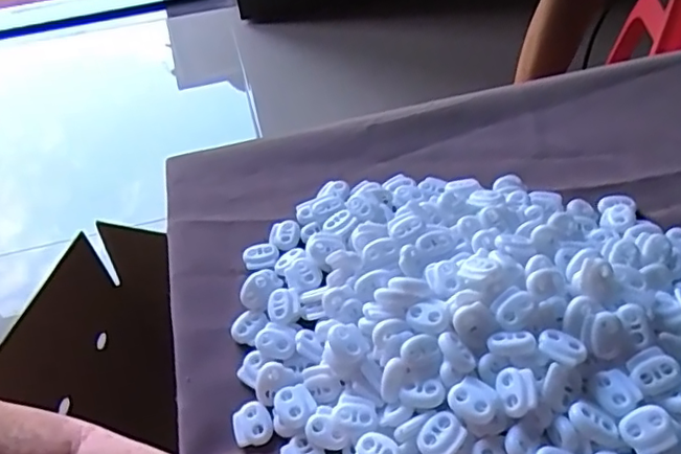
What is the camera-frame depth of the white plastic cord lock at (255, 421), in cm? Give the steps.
Opposite edges: (252, 401), (252, 446)
True size across the line of sight ≈ 2.3 cm
Apparent size = 446 - 401 = 45 px
Focal length ≈ 610 px
Distance from the camera = focal length · true size / apparent size = 610 · 2.3 / 45 = 31.2 cm
